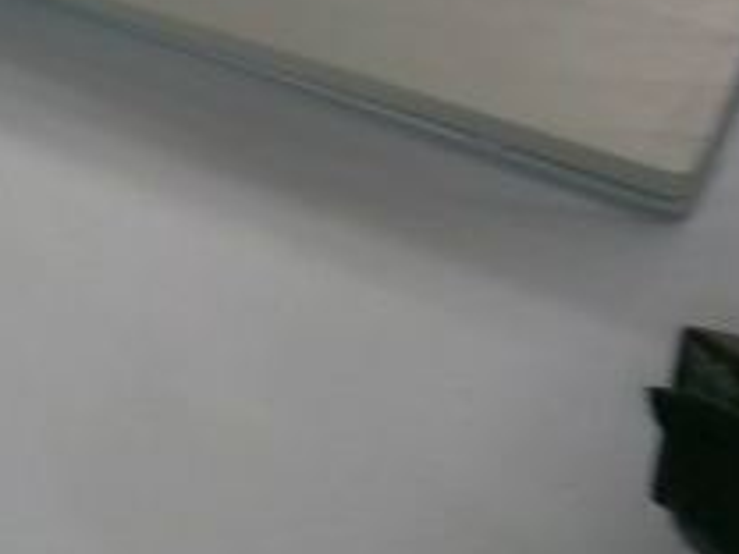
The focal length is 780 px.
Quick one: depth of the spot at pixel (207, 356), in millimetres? ~211 mm
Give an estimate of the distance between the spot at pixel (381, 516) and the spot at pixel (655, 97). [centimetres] ~15.2 cm
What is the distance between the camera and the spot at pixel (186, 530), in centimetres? ~17.9 cm
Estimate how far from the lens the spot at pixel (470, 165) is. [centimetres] ~25.6 cm
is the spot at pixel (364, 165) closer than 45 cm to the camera yes
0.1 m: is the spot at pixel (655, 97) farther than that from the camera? yes
